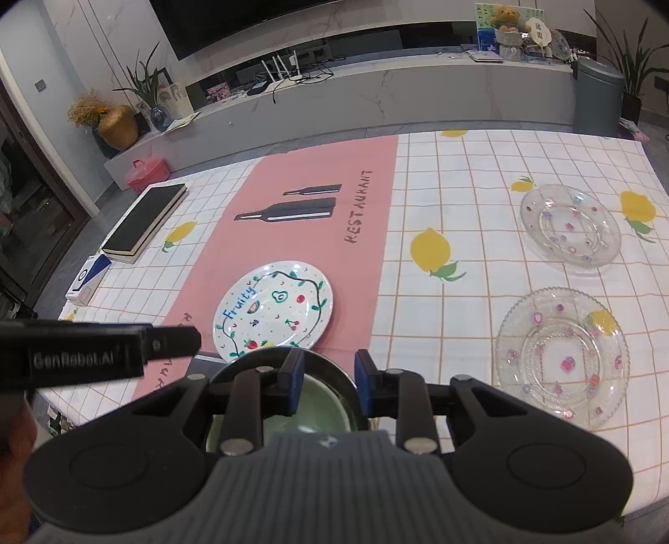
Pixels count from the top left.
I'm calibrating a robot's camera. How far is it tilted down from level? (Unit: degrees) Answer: 48
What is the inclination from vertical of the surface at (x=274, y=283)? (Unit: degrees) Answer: 85
